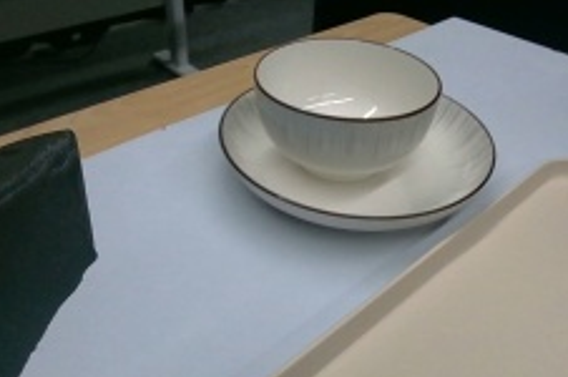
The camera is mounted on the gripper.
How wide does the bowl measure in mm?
101 mm.

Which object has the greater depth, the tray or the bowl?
The bowl.

